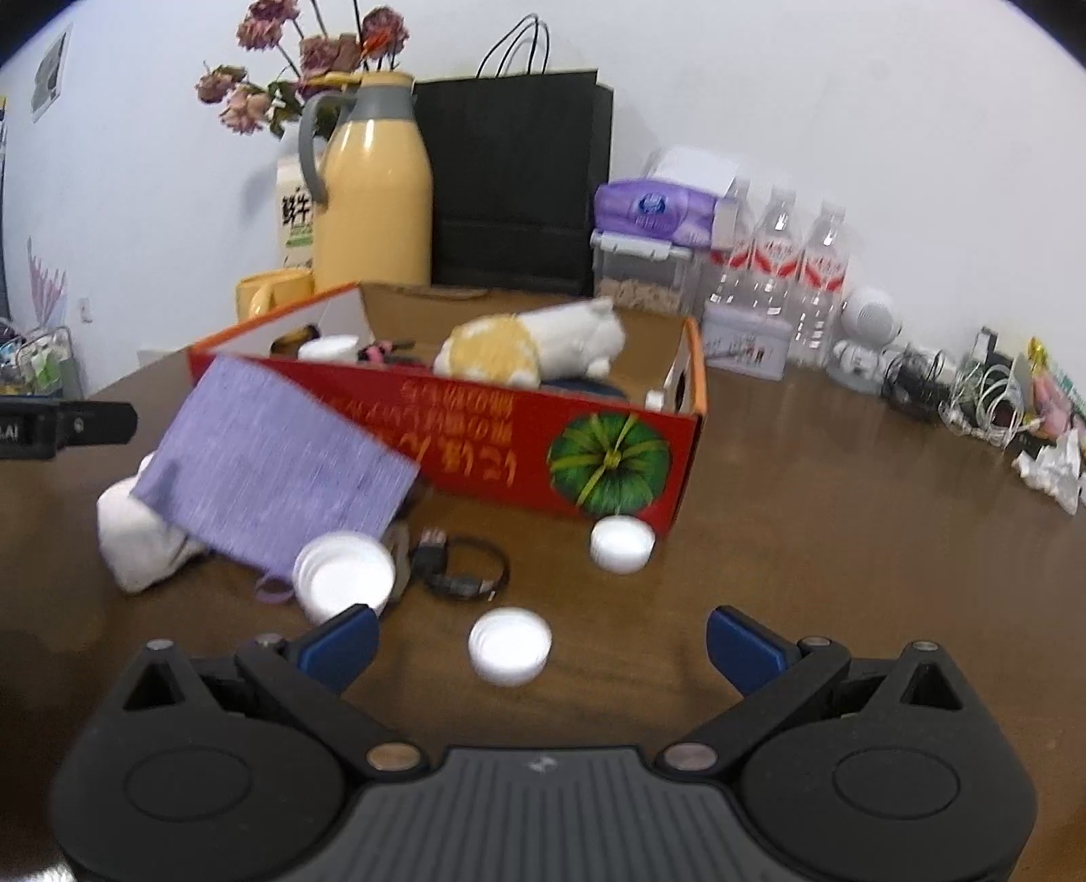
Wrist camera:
Operator: First claim: the small white bottle cap at pixel [507, 641] is not nearer the camera than the plush toy. Second claim: the plush toy is not nearer the camera than the small white bottle cap at pixel [507, 641]. Which is accurate, the second claim or the first claim?
Robot: the second claim
Operator: If the camera focused exactly on the plush toy, would the small white bottle cap at pixel [507, 641] be blurred because it lies behind the focus or in front of the focus?
Robot: in front of the focus
Operator: Tearing strips off a print of this image starting at its bottom, which of the small white bottle cap at pixel [507, 641] or the plush toy is torn away first?
Robot: the small white bottle cap
Operator: If a lid made to fit the small white bottle cap at pixel [507, 641] were put over the purple woven pouch, would it be too small?
Robot: yes
Operator: Is more or less of the purple woven pouch found on the photo's left half than on its right half?
Robot: more
Operator: From the camera's view, a person staring at the purple woven pouch hears 'look at the small white bottle cap at pixel [507, 641]'. Which way do they turn, right or left?
Robot: right
